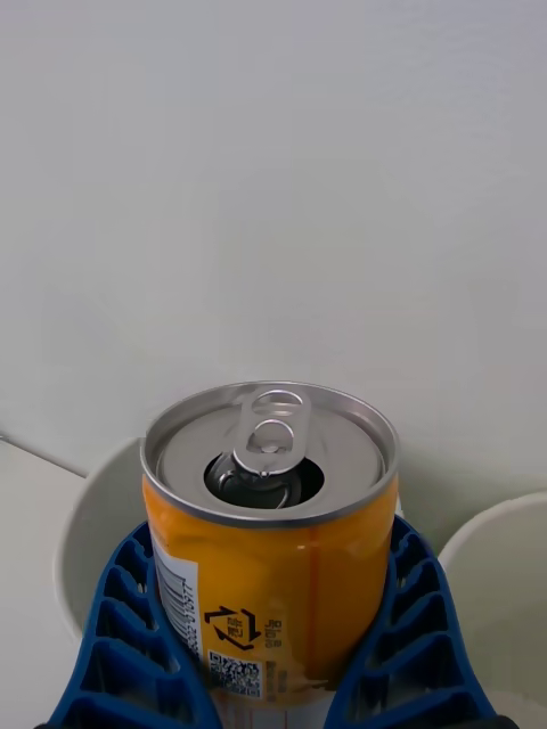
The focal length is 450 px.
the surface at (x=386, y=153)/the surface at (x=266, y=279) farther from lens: The surface at (x=266, y=279).
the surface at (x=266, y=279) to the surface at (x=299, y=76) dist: 12.1 cm.
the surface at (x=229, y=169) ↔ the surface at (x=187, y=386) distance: 19.3 cm.
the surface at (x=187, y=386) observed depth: 40.5 cm.
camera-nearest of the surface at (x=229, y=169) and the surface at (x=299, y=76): The surface at (x=299, y=76).
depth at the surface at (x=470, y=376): 27.5 cm.
